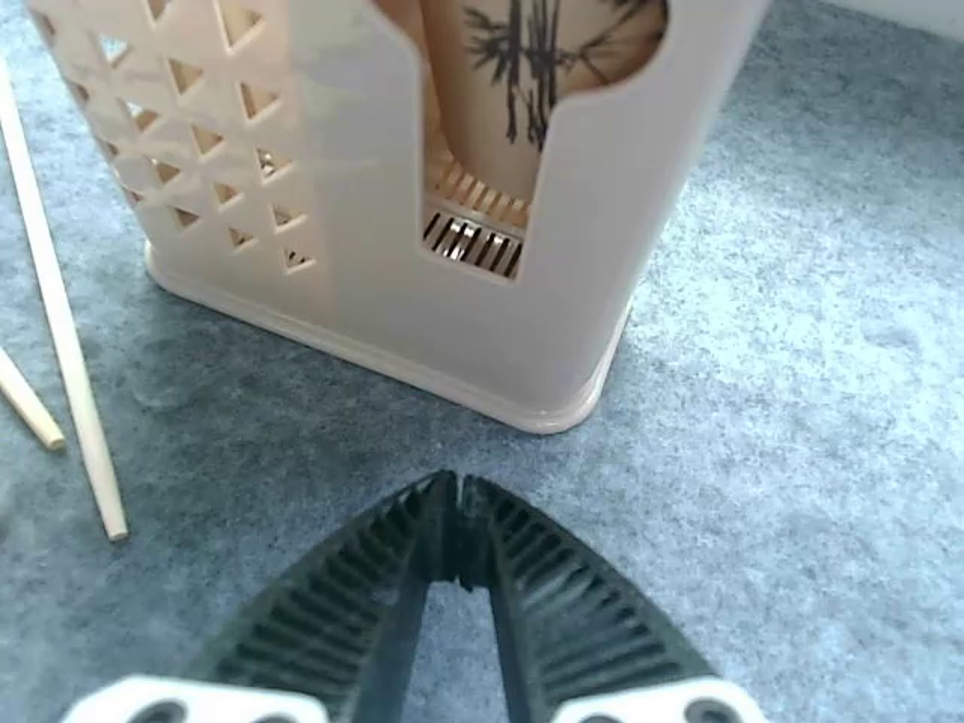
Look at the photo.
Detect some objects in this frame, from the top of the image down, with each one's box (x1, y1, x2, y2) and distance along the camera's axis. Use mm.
beige plastic utensil holder: [26, 0, 768, 432], 141 mm
wooden chopstick: [0, 57, 128, 541], 167 mm
wooden chopstick: [0, 346, 65, 450], 174 mm

